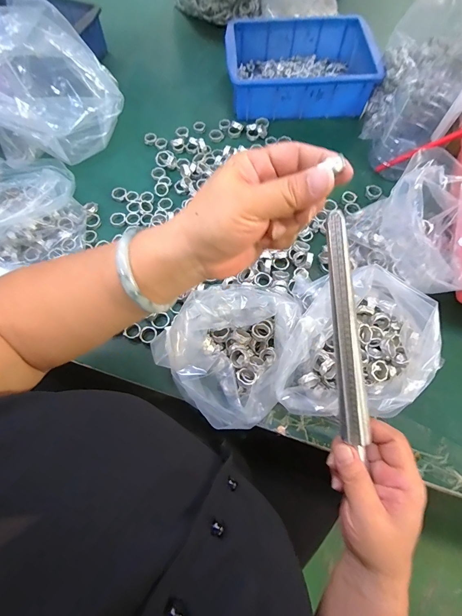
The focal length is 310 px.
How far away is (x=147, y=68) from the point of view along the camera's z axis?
2.013 ft

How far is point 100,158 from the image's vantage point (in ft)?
1.661

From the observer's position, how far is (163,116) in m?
0.562

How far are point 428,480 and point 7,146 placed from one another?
0.736 meters

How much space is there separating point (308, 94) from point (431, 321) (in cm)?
43.8

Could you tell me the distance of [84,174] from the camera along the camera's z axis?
484mm

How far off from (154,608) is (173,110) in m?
0.665

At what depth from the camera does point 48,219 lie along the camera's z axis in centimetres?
43.1

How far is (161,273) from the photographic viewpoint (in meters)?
0.225

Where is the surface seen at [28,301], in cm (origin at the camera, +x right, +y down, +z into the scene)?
(-15.6, -0.5, 24.3)

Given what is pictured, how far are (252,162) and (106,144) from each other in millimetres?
409

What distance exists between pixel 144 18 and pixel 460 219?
76.9 centimetres

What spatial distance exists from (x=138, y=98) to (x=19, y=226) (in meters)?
0.324

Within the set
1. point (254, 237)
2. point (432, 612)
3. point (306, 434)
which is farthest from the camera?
point (432, 612)

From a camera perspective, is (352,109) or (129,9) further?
(129,9)

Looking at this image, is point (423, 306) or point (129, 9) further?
point (129, 9)

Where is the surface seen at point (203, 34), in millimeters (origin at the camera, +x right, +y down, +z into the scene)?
(-57, -571, 657)

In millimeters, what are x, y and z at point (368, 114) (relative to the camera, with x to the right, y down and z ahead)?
(233, -326, 532)

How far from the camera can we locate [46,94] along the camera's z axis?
42.4 cm

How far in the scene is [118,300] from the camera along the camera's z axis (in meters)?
0.235

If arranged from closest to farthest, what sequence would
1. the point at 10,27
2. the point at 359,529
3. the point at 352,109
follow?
the point at 359,529 → the point at 10,27 → the point at 352,109

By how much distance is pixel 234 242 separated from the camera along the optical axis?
0.204 m

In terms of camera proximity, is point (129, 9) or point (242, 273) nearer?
point (242, 273)
